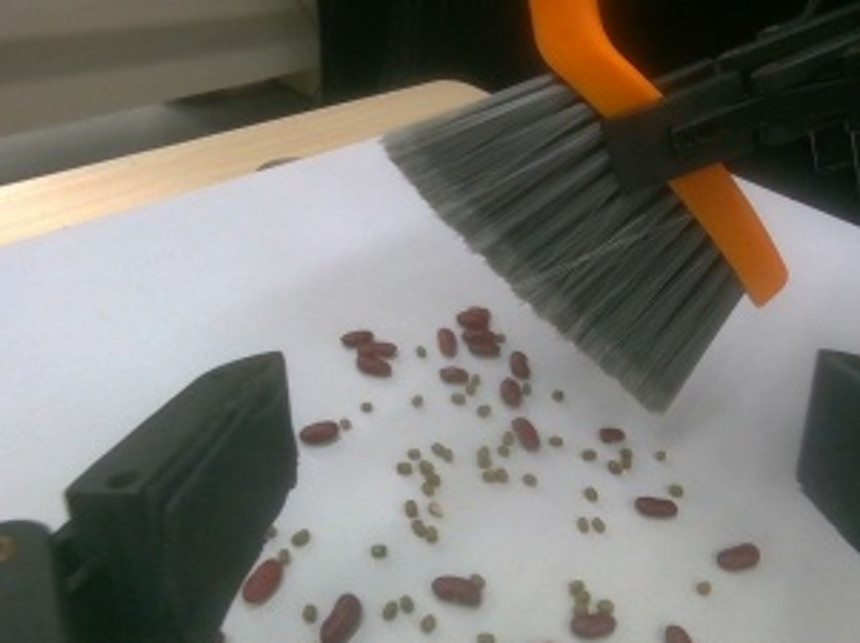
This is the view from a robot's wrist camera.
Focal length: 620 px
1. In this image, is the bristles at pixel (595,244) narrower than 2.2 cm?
no
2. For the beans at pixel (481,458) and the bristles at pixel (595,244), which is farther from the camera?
beans
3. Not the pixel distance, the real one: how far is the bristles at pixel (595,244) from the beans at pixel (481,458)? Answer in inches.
3.8
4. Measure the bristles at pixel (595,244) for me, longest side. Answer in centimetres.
11.9
